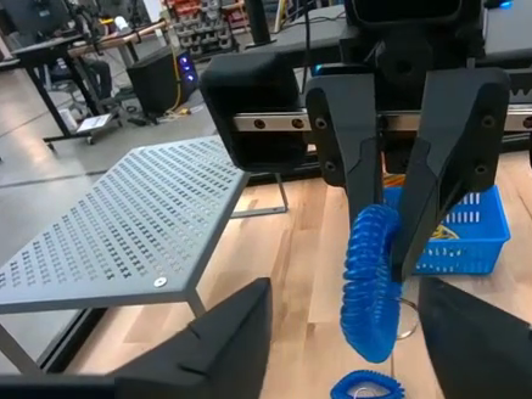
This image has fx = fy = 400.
Would moving the gripper 400 millimetres in its pointing direction leave it still before the grey perforated stand near 121,254? Reply YES or NO. NO.
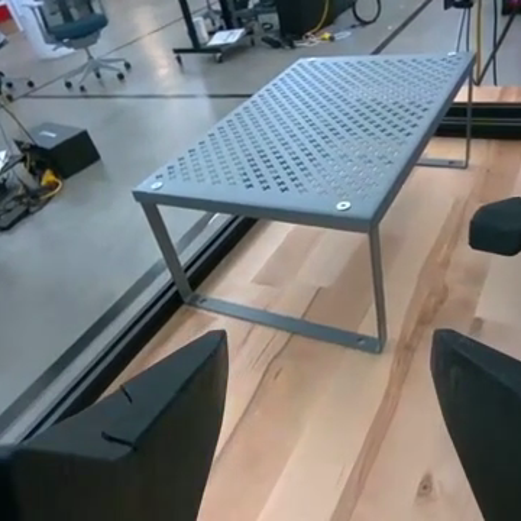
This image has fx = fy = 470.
Would moving the gripper 200 millimetres in its pointing direction leave it still before the grey perforated stand near 304,161? Reply YES or NO. YES.
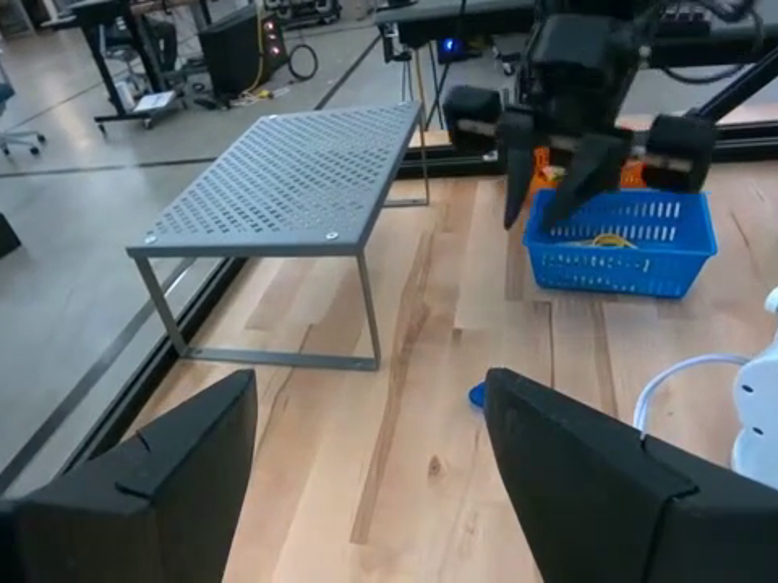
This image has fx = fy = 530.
Would moving the gripper 660 millimetres in its pointing direction leave it still before the grey perforated stand near 284,201? Reply YES or NO. NO.
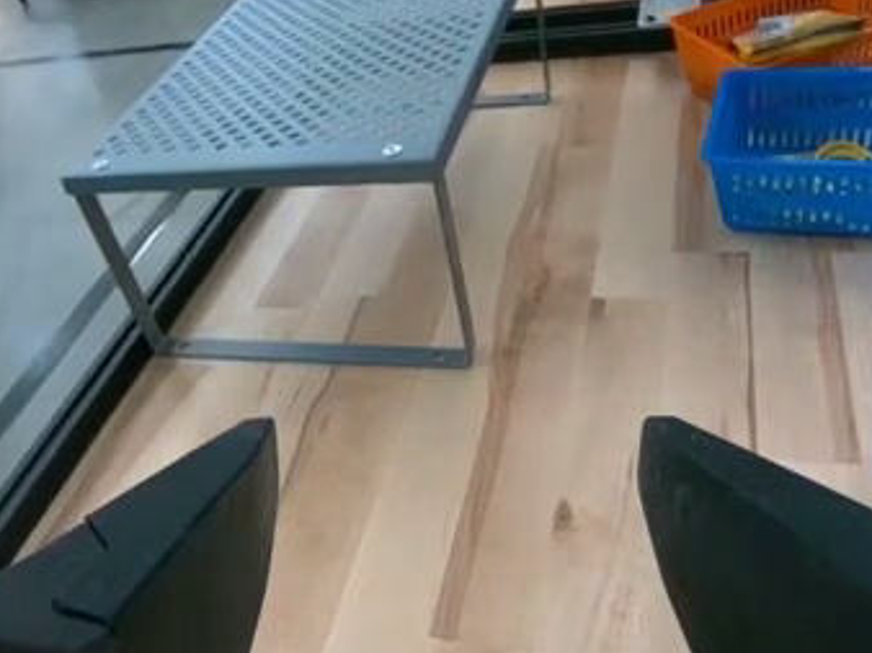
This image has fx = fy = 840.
Would moving the gripper 600 millimetres in its pointing direction leave it still before the grey perforated metal stand near 316,99? Reply YES or NO. NO.
